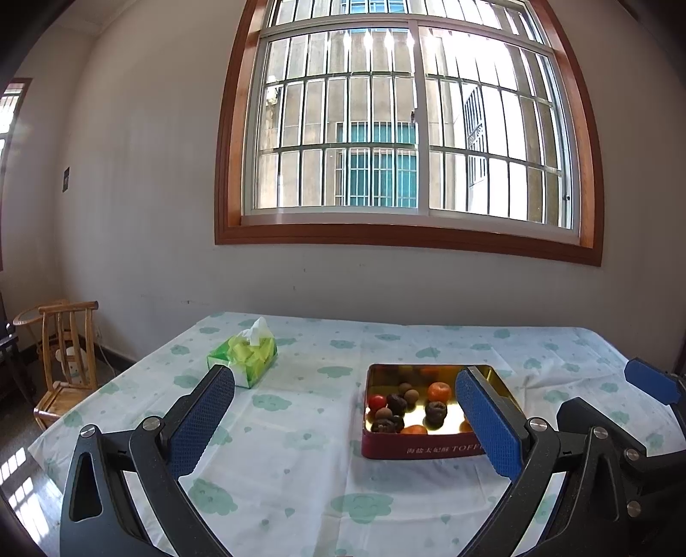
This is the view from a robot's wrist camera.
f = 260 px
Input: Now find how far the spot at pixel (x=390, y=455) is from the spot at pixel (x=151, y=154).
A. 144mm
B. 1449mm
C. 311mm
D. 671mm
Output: B
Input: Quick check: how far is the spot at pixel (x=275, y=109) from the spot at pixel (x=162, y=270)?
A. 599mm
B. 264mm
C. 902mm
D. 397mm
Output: C
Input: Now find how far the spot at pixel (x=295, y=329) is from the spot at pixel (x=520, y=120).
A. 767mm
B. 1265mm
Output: B
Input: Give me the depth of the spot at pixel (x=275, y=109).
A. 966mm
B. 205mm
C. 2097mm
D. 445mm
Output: A
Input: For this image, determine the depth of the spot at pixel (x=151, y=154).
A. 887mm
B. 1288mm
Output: A
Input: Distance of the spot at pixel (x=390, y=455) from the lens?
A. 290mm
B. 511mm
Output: A
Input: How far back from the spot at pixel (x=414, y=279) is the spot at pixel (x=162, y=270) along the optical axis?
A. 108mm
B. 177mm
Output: B
